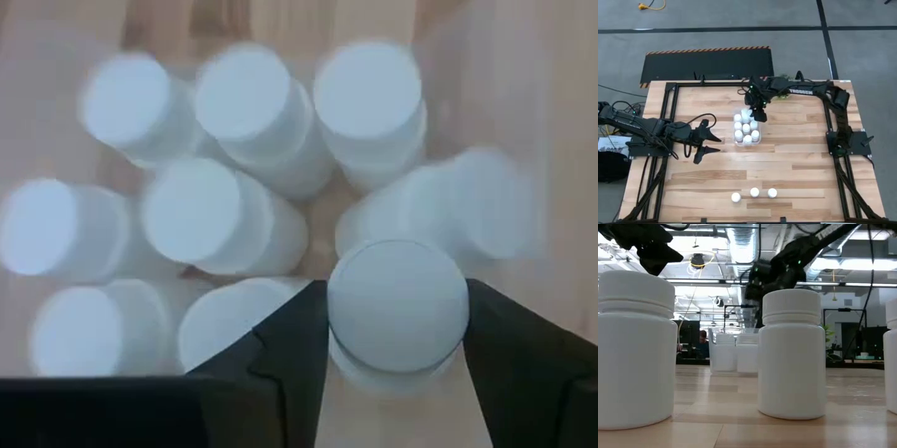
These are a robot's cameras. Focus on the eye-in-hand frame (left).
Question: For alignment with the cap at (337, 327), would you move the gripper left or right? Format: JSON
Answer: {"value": "left"}

